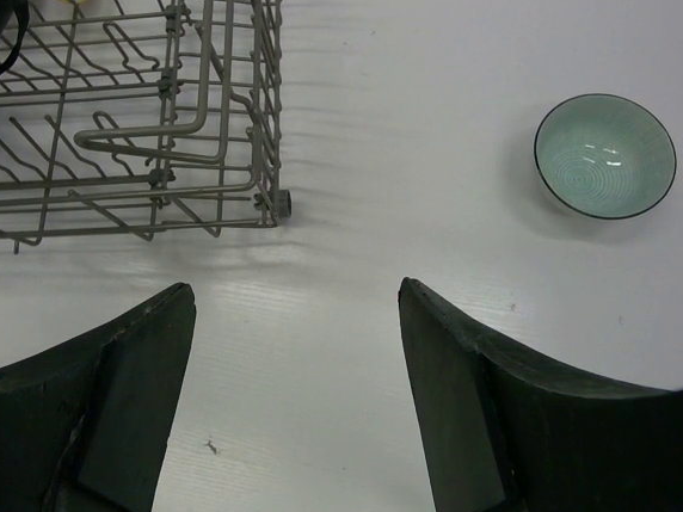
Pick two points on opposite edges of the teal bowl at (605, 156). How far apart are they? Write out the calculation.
Actual size ≈ 10.7 cm
Opposite edges: (605, 94), (605, 219)
Size in pixels = 219 − 94 = 125 px
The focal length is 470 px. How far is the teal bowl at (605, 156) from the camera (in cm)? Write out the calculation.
Distance = focal length × actual size ÷ size in pixels = 470 × 10.7 ÷ 125 = 40.2 cm
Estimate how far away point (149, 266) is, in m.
0.454
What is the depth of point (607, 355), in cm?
39.8
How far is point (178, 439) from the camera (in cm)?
41.0
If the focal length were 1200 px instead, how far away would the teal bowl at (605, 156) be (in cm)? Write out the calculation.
Distance = focal length × actual size ÷ size in pixels = 1200 × 10.7 ÷ 125 = 102.7 cm
